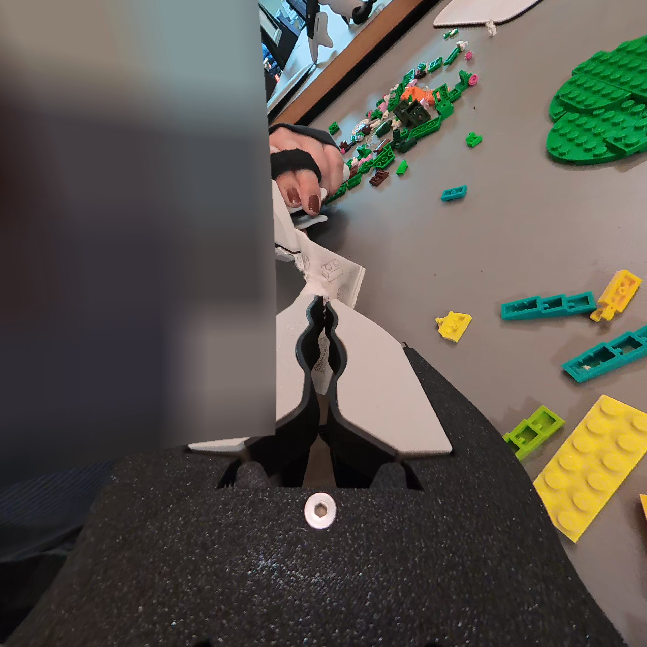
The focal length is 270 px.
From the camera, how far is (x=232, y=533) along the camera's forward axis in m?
0.046

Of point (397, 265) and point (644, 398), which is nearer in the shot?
point (644, 398)

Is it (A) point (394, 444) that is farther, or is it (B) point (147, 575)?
(A) point (394, 444)

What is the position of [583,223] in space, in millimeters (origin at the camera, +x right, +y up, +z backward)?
(129, 50, -135)

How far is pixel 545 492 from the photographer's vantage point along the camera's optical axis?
9.5cm

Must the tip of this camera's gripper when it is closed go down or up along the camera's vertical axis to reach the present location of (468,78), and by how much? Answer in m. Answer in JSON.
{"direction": "up", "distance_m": 0.226}

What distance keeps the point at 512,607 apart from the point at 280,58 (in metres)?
1.716

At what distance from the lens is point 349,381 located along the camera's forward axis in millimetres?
81

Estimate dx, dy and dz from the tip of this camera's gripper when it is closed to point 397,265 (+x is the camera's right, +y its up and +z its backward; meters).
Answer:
(0.055, 0.033, -0.060)

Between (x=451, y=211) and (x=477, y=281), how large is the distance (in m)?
0.070

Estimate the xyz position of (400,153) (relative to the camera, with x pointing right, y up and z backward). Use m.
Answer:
(0.081, 0.179, -0.285)

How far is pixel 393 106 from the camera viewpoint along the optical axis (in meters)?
0.347

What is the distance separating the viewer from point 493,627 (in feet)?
0.123

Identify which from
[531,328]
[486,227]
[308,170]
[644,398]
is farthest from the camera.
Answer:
[308,170]

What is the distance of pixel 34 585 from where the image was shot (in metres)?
0.271

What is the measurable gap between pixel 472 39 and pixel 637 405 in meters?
0.417

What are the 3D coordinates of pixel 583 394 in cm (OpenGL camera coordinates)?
(10.0, -2.7, -10.4)

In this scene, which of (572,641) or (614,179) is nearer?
(572,641)

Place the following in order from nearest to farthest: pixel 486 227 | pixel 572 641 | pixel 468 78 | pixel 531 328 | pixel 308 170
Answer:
pixel 572 641, pixel 531 328, pixel 486 227, pixel 308 170, pixel 468 78

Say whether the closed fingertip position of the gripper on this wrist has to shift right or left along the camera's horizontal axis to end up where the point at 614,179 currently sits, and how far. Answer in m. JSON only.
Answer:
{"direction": "right", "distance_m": 0.146}

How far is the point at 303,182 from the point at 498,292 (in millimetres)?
148

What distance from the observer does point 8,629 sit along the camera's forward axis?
0.271 meters

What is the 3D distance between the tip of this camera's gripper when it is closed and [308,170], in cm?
12.0

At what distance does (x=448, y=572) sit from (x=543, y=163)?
0.219 meters

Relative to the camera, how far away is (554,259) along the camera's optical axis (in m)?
0.136

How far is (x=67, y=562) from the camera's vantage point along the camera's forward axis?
4.6 centimetres

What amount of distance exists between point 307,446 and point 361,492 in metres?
0.030
